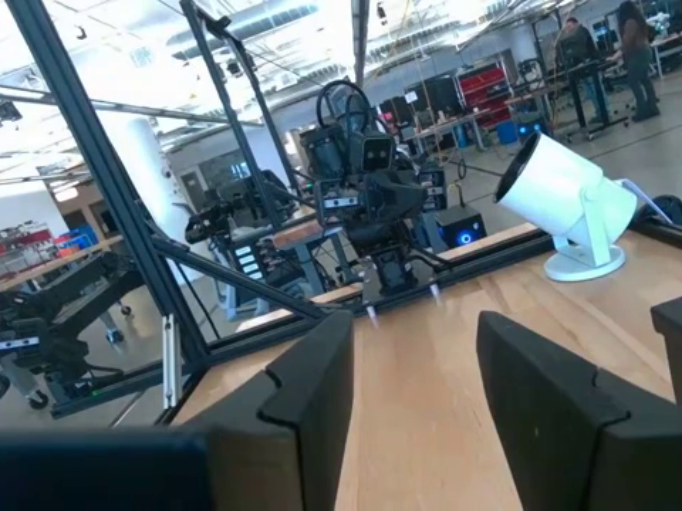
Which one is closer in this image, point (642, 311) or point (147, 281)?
point (642, 311)

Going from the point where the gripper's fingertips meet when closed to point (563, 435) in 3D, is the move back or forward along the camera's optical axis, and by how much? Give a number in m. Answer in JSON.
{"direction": "back", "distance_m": 0.042}

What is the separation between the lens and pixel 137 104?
184.99 inches

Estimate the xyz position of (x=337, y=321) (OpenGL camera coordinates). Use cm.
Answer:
(-0.1, -1.4, -9.8)

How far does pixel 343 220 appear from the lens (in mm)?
577

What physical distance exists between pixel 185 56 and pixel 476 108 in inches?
120.39

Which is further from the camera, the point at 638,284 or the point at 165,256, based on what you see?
the point at 165,256

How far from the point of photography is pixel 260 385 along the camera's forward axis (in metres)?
0.07

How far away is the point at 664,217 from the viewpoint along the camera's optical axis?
1.969 feet

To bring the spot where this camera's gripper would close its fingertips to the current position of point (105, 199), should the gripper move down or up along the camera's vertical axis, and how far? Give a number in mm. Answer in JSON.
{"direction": "up", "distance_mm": 102}

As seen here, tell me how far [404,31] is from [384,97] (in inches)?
27.34

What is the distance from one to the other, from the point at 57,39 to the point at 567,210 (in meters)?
0.73

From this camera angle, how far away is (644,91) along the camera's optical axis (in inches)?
179.43

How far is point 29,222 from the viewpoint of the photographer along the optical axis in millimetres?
4224

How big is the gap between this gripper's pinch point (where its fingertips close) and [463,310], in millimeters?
542

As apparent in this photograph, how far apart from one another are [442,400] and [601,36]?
18.271ft

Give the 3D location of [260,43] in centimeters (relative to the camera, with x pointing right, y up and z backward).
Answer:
(-80.1, 214.6, -470.3)

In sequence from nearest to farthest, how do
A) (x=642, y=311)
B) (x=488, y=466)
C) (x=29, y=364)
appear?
(x=488, y=466), (x=642, y=311), (x=29, y=364)

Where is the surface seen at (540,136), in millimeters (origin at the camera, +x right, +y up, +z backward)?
(249, 148, -553)

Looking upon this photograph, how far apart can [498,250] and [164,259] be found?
546mm

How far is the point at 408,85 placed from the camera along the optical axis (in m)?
4.89

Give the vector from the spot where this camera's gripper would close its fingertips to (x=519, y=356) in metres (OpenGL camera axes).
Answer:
(0.012, 0.000, 0.028)

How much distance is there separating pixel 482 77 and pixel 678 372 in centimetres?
525.7

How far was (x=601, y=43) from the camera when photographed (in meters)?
4.66

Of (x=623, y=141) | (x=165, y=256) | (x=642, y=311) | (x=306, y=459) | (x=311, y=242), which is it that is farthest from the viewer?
(x=623, y=141)

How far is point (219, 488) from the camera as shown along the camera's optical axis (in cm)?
3.7

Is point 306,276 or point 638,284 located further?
point 306,276
